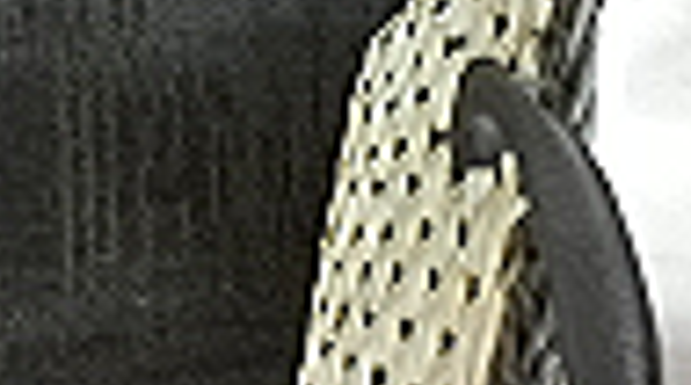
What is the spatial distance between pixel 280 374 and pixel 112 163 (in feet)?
0.424

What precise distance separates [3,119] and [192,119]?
0.076m

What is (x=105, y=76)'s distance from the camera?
0.310 m

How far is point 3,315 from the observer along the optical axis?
0.960 ft

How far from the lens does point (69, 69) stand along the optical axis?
30.5 cm

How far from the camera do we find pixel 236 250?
32.9 cm

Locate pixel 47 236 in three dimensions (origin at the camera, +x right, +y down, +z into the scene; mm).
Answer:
(-126, 19, 300)

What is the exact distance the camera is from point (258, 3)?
339mm

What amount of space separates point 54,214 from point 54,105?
47mm

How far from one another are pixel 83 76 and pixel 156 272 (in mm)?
94

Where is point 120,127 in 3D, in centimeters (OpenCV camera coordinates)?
(-10.0, -3.0, 31.2)

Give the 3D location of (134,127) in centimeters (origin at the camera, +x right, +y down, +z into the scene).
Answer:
(-9.5, -3.0, 31.4)

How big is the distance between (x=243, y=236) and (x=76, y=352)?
0.285 feet

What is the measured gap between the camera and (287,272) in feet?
1.107

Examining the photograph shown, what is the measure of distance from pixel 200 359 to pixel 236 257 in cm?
5.0

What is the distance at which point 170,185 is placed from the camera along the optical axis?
1.045 feet

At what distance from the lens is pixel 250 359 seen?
1.084 ft

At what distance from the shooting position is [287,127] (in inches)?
13.44
